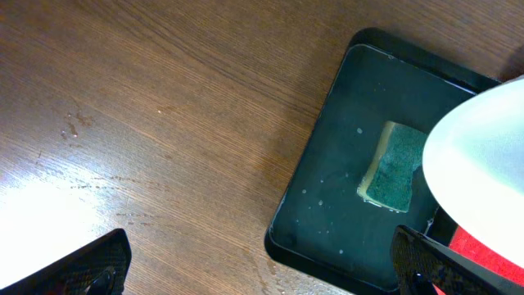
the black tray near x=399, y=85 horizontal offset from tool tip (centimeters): right by 16.1
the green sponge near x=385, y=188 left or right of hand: right
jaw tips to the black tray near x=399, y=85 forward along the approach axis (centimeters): 24.3
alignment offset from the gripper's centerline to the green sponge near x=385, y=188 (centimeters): right by 13.8 and down by 9.9
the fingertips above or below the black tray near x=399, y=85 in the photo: below
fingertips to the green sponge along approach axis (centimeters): 17.7
